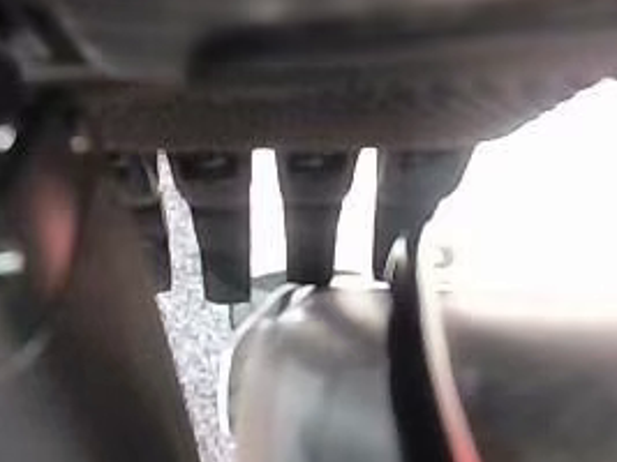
**Find the depth of point 428,421. Answer in centimetres.**
7.3

**What's the straight distance from point 394,68 over to point 363,389 in centimetres?**
4.0

**I need to know if point 394,68 is closer than 13 centimetres to the camera.**
yes

**how far away is point 562,368 from the camera in this shot
Answer in centimetres.**
7.4

